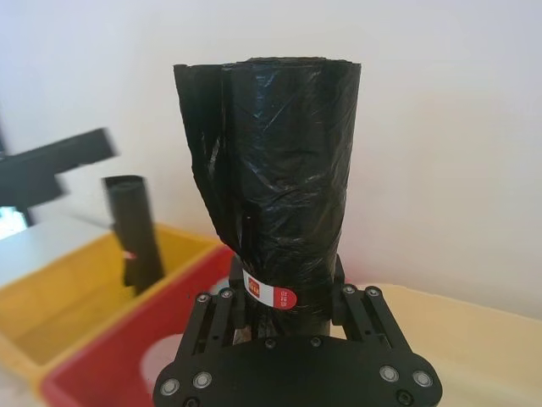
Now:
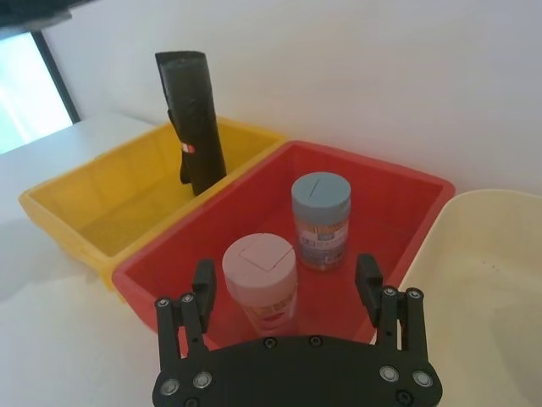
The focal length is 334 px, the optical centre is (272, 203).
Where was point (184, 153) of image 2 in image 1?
[126, 259]
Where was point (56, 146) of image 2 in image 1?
[2, 252]
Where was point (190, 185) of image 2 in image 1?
[131, 287]
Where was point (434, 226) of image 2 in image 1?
hidden
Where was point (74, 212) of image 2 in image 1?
[11, 321]
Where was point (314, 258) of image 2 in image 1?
hidden
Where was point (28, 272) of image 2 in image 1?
out of view
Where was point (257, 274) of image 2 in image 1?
hidden
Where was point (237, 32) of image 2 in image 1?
[177, 157]
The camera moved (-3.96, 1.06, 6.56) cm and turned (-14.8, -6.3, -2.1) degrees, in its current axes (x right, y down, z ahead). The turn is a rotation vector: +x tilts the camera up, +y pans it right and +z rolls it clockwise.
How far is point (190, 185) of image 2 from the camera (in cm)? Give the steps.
In image 1: (131, 287)
Lens distortion: small
Without the rotation = (131, 287) rotated by (14.8, 6.3, 2.1) degrees = (175, 193)
Shift in x = 175 - 190 = -15 px
Pixels from centre = 175 - 272 = -97 px
Depth = (focal length * move right - pixels from centre * move ahead) / shift = (334 * (-3.96) - (-97) * 6.56) / (-15) = (-1322.64 - (-636.32)) / (-15) = -686.32 / (-15) = 45.8 cm
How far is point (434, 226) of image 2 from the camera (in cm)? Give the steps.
In image 1: hidden, so can't triangulate
Estimated depth: about 23.9 cm
